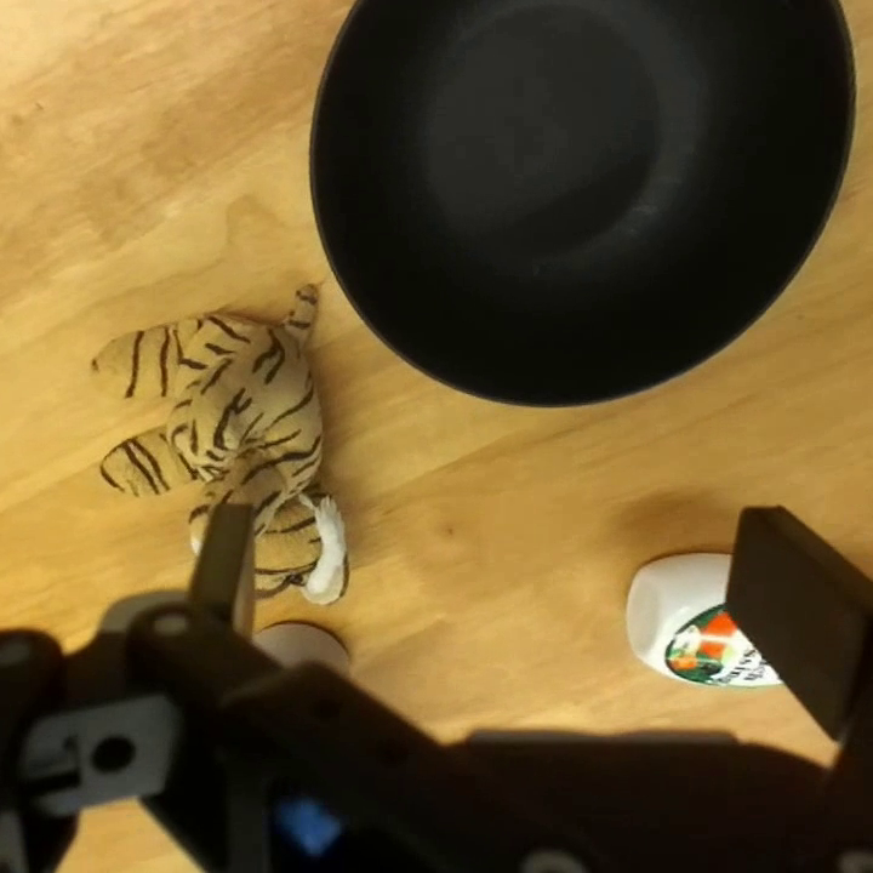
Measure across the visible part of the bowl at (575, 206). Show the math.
True size ≈ 16.9 cm
Edge pixels: (313, 203), (834, 203)
Apparent size = 834 − 313 = 521 px
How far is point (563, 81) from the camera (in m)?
0.335
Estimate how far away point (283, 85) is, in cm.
34.4
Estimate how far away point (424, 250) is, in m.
0.353
